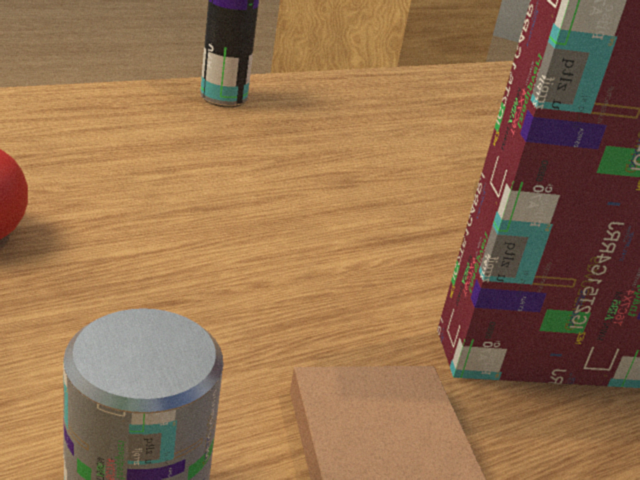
Q1. How far back from the lens is the spot at pixel (75, 426)? In m, please. Number only.
A1. 0.388

Q2. Compared with the spot at pixel (158, 299), is the spot at pixel (245, 221) closer to the camera? (Y/N)
A2. N.

Q3. How far away does the spot at pixel (525, 195) sit from the point where this was shot? In m, please. Number only.
A3. 0.517

Q4. What's the camera depth reading for the spot at pixel (76, 277)? In m, please. Number only.
A4. 0.624

Q5. Depth estimate for the spot at pixel (232, 379), please. In m, please. Number only.
A5. 0.555

